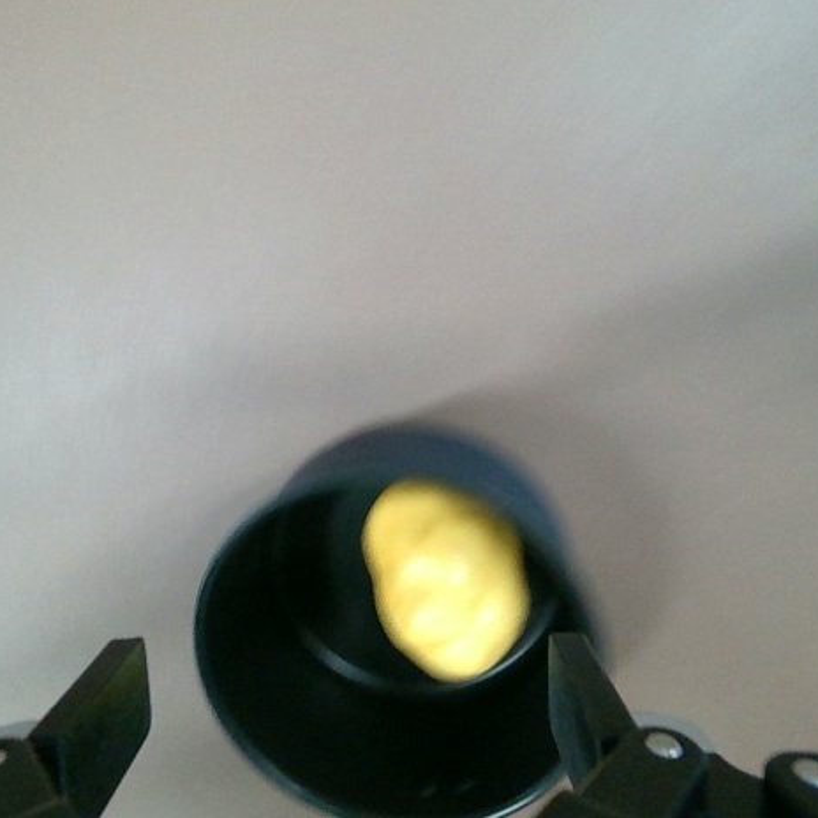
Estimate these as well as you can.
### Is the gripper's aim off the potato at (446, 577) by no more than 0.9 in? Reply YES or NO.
NO

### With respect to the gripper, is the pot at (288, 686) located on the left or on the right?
left

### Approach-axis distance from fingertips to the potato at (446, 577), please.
12.4 cm

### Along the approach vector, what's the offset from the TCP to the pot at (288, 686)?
16.6 cm

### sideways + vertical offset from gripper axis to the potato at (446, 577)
right 3.5 cm and down 3.1 cm

